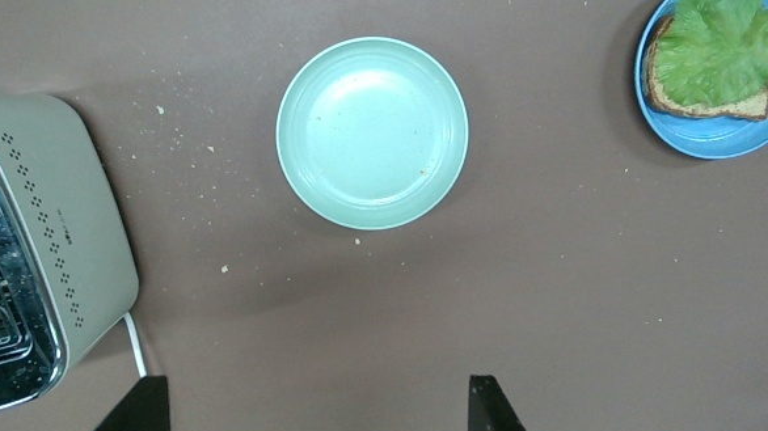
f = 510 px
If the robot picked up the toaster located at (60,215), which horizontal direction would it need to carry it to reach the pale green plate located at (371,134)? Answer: right
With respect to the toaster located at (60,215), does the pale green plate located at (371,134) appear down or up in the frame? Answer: up
